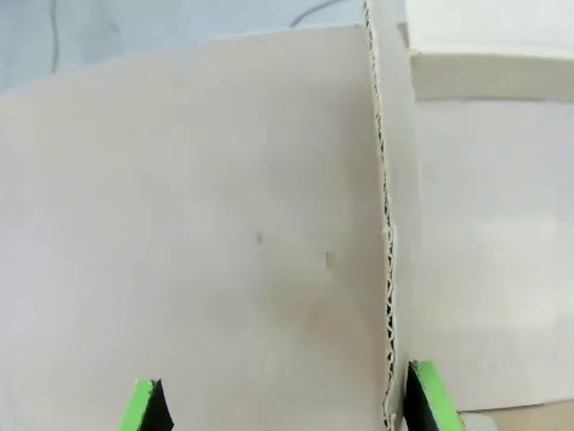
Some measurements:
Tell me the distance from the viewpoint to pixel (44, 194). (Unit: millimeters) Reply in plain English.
The distance from the camera to pixel (44, 194) is 375 mm.

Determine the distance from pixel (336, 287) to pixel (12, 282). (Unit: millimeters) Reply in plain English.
A straight line from pixel (336, 287) to pixel (12, 282) would be 321 mm long.

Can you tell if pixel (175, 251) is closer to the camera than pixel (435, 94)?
no

